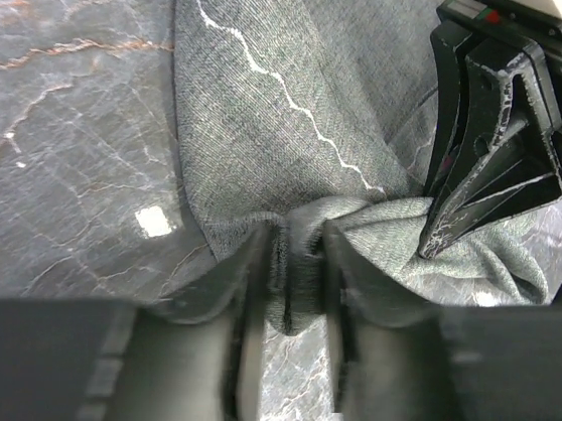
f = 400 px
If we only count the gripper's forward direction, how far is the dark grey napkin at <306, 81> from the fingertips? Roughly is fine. 0.07 m.
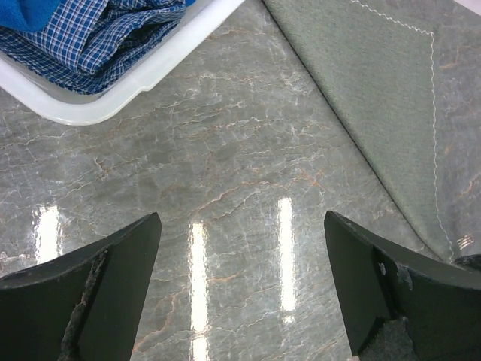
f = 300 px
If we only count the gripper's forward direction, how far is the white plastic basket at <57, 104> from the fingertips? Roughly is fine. 0.08 m.
